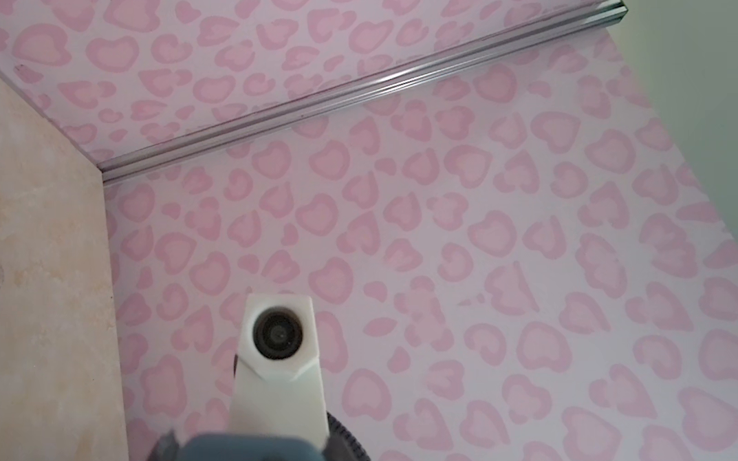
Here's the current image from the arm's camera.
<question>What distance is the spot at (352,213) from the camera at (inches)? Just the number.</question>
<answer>31.7</answer>
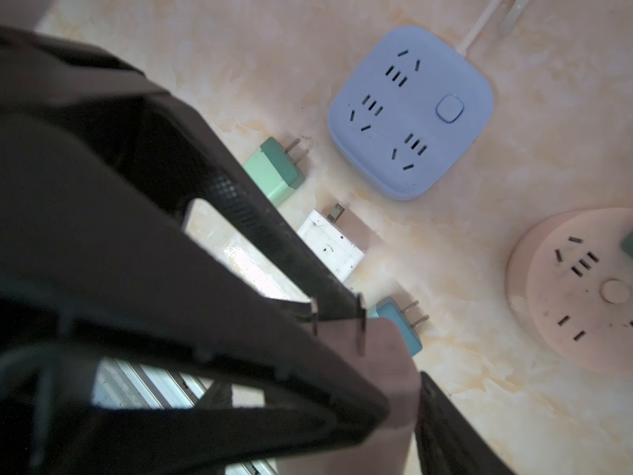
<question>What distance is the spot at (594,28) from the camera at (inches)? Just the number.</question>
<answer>7.5</answer>
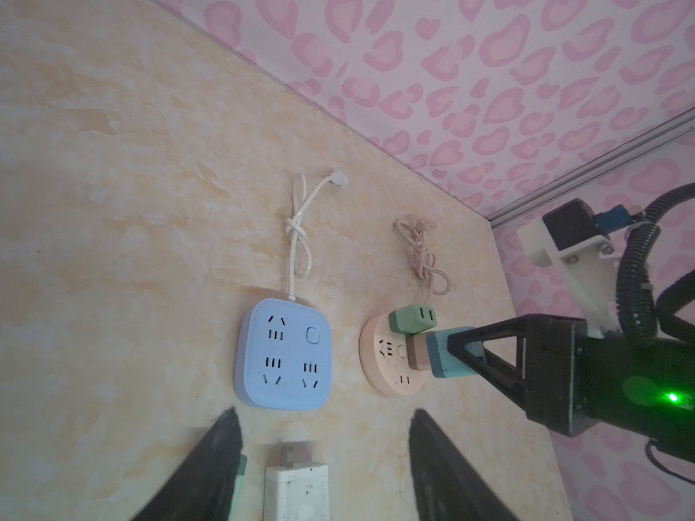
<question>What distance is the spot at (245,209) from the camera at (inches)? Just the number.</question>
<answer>13.8</answer>
